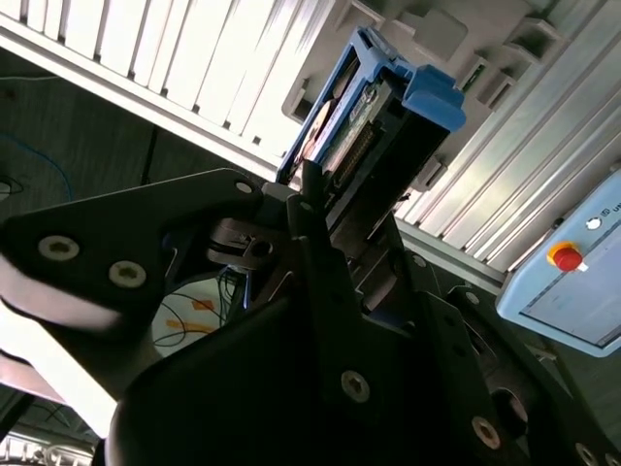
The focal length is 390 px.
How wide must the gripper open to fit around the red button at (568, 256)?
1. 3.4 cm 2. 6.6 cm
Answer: 1. 3.4 cm
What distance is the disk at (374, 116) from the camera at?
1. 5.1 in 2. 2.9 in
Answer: 1. 5.1 in
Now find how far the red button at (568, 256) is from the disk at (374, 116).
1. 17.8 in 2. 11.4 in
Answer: 1. 17.8 in
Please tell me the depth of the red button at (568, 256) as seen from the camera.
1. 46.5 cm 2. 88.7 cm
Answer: 1. 46.5 cm
